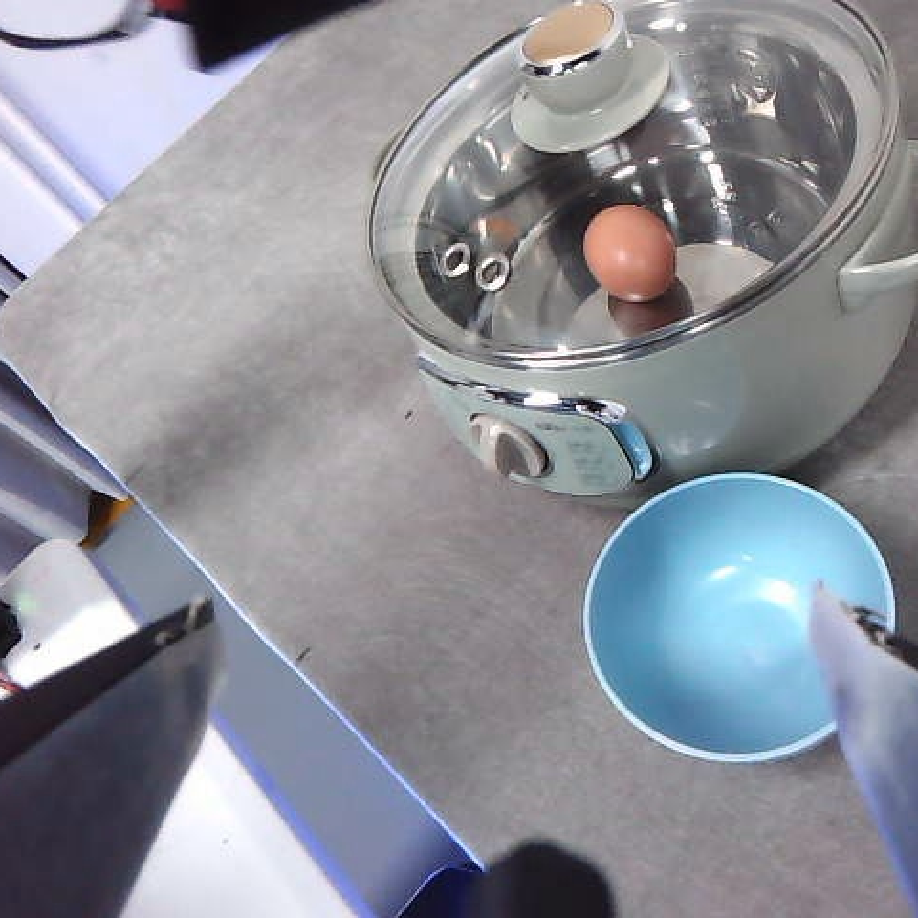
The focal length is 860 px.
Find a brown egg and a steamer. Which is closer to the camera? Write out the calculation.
Brown egg: pixel (630, 251), depth ≈ 42.2 cm
Steamer: pixel (741, 383), depth ≈ 34.1 cm
Compare the depths: 34.1 < 42.2
Answer: steamer
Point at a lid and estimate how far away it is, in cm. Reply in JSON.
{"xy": [741, 155], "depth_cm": 44.9}
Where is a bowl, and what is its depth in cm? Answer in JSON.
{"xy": [664, 660], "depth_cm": 37.9}
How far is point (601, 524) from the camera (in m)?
0.44
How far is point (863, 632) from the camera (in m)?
0.12
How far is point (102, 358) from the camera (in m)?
0.68
